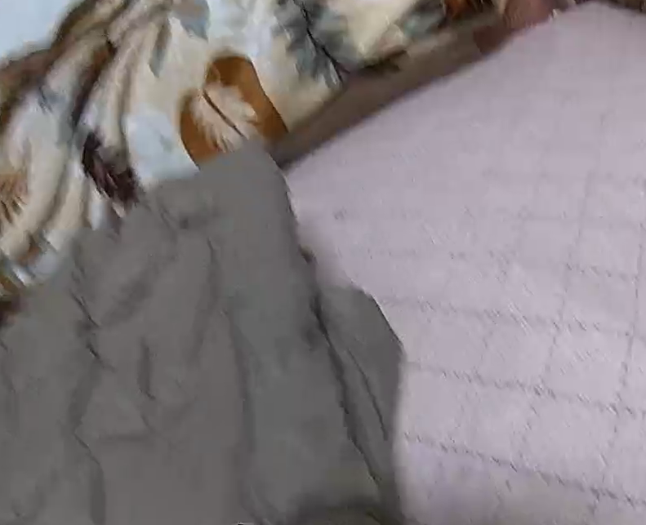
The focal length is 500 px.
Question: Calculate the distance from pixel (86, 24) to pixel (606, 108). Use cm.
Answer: 56.6 cm

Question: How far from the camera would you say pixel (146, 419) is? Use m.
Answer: 0.182 m

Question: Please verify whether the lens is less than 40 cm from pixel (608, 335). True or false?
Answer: true

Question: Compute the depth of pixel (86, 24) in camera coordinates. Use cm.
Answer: 52.7 cm

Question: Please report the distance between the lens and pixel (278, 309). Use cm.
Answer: 18.9 cm

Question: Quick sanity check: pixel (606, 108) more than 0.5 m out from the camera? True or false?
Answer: false

